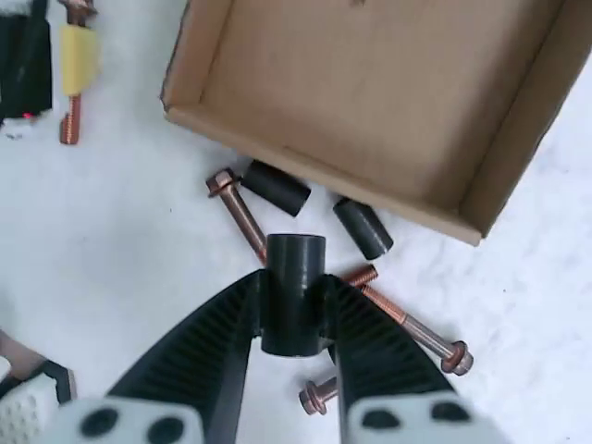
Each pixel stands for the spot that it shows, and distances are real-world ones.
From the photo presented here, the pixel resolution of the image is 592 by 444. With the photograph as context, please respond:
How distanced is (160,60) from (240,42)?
41 millimetres

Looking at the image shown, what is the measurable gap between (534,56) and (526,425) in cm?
22.1

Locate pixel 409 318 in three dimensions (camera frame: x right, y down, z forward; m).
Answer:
(0.058, 0.054, 0.234)

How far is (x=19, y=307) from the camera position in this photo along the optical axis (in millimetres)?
244

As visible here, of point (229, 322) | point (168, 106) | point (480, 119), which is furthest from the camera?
point (480, 119)

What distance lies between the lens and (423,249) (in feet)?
0.77

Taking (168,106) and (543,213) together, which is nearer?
(168,106)

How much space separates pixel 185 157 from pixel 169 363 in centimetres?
15.1

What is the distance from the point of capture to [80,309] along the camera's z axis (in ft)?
0.80

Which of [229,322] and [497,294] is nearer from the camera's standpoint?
[229,322]

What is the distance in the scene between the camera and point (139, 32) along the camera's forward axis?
20.4cm

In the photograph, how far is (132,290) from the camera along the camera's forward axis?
0.24 metres

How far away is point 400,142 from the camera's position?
8.59 inches

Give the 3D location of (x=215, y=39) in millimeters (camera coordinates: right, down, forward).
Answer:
(-43, -87, 199)

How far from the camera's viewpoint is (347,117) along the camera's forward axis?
21.5cm

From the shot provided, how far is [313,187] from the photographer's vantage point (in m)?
0.23

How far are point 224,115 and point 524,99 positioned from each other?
14.6 cm
